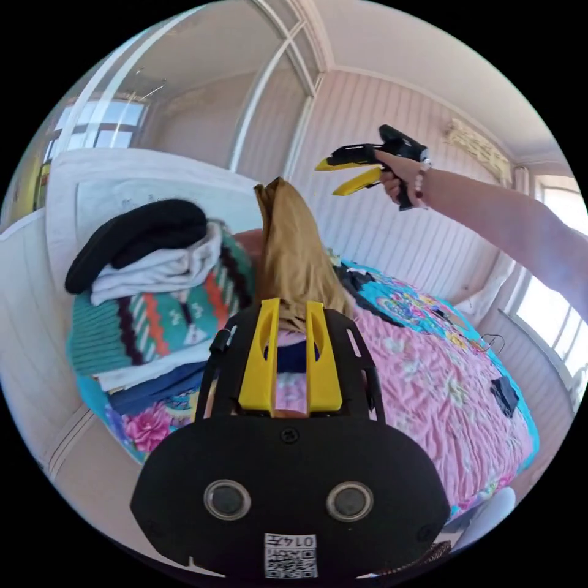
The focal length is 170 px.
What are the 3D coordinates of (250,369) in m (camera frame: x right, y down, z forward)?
(-0.020, 0.031, 0.073)

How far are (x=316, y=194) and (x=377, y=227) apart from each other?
741 millimetres

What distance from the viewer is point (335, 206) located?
165.5cm

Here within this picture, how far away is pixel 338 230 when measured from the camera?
177.5 cm

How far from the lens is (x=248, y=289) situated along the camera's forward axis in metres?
0.265

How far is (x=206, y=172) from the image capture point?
691 millimetres

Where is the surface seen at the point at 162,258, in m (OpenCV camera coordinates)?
(-0.193, -0.060, 0.201)

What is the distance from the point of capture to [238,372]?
71mm

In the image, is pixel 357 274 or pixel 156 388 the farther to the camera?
pixel 357 274

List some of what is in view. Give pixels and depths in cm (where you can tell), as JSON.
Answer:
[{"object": "coffee long sleeve", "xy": [297, 245]}, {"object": "pink floral quilt", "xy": [429, 392], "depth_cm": 44.5}]

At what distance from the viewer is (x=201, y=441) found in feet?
0.131

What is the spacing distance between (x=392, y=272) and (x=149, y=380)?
7.110 feet

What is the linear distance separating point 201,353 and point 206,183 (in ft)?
2.973

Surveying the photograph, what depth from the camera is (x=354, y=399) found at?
62mm

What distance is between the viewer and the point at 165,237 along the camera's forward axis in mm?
200

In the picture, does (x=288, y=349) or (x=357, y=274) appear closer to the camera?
(x=288, y=349)

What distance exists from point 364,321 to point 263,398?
2.485 ft
